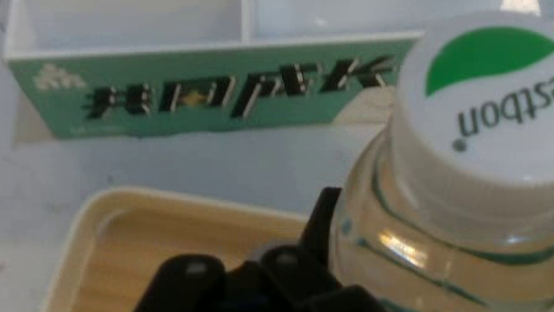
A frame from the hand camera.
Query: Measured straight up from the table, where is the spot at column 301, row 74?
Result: Approx. 0.053 meters.
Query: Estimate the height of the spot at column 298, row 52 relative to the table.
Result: Approx. 0.072 meters.
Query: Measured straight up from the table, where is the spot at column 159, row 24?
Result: Approx. 0.050 meters.
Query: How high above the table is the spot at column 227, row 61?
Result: Approx. 0.068 meters.
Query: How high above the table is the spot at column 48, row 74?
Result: Approx. 0.065 meters.
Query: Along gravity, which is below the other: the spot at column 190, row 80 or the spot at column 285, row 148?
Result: The spot at column 285, row 148.
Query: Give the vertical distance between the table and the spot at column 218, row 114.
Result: Approx. 0.020 meters.
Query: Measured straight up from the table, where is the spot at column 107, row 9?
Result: Approx. 0.061 meters.
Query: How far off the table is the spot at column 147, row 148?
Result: Approx. 0.000 meters.
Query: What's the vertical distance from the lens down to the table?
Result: Approx. 0.346 meters.
